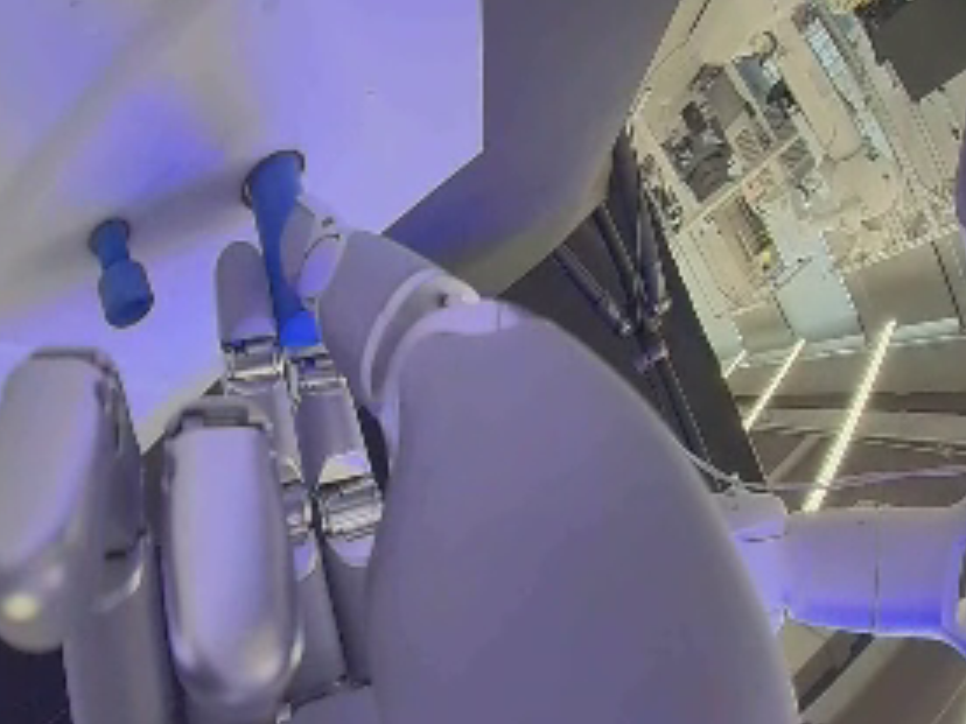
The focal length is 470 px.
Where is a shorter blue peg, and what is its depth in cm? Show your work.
Location: (120, 274)
Edges: (107, 218), (133, 323)
Span in the image = √((133 - 107)² + (323 - 218)²) = 108 px
True span ≈ 2.4 cm
Depth = focal length × true span / span in the image = 470 × 2.4 / 108 = 10.4 cm
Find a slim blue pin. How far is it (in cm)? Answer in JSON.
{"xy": [271, 232], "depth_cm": 12.7}
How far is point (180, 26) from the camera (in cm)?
7.9
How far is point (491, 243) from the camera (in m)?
0.407
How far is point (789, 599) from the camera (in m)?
0.350
